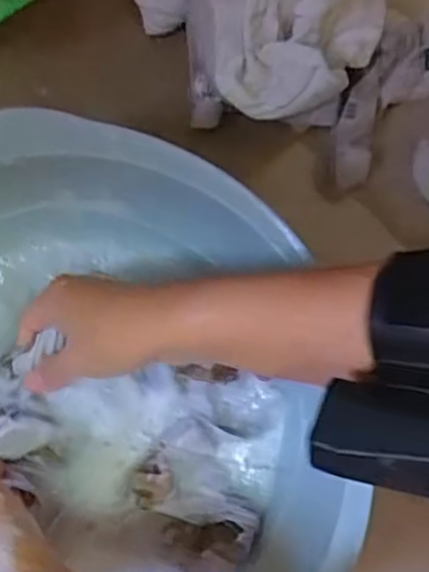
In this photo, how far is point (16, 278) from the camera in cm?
44.3

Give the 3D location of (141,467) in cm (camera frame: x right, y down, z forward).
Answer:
(-4.4, 10.9, 40.5)

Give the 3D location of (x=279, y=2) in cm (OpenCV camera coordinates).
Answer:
(4.1, -18.0, 44.9)

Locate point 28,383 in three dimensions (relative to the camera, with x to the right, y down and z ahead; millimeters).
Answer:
(-112, 59, 405)

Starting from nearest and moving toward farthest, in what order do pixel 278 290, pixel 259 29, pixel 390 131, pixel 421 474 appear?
pixel 421 474 → pixel 278 290 → pixel 259 29 → pixel 390 131

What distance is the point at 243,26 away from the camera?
463mm

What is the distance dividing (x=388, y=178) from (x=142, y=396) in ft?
0.793

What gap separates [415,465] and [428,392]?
2.8cm

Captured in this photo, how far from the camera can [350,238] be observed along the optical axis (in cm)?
51.6

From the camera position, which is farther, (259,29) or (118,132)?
(259,29)

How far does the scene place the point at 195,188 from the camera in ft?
1.260

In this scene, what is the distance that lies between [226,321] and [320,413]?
6.6cm

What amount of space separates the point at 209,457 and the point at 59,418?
0.095 metres

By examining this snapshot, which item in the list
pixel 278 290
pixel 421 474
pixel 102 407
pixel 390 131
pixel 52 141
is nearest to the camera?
pixel 421 474

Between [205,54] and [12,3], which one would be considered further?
[205,54]

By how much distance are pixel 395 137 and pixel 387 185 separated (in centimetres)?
4.1

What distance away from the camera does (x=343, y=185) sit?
1.646ft

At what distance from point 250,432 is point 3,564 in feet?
0.588

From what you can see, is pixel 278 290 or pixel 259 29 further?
pixel 259 29

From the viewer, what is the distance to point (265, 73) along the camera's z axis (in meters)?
0.467

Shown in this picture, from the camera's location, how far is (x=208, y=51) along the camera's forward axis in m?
0.475

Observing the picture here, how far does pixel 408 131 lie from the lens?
0.526 metres

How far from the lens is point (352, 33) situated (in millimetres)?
489
